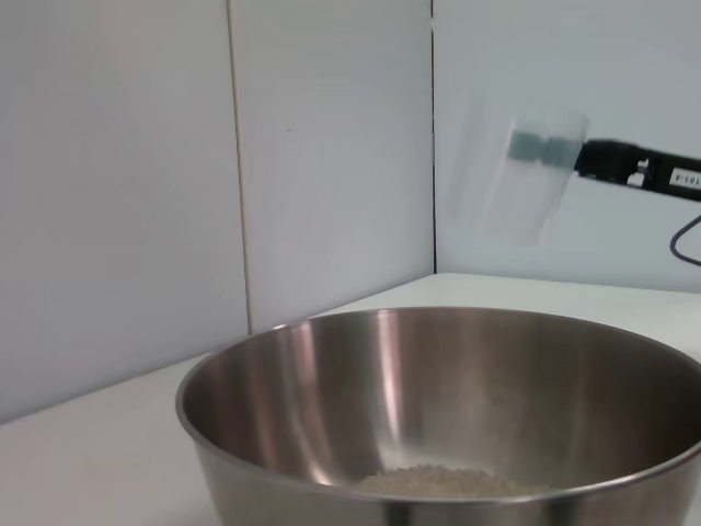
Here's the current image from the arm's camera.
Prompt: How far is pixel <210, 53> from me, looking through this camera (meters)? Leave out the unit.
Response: 0.613

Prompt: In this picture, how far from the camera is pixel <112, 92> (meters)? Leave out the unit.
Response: 0.535

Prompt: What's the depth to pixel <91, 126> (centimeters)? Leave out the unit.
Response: 52.3

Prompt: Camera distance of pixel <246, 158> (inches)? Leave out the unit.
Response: 25.9

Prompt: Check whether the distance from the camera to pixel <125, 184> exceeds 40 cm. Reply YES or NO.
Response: YES.

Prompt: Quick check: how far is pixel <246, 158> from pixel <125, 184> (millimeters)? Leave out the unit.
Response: 142

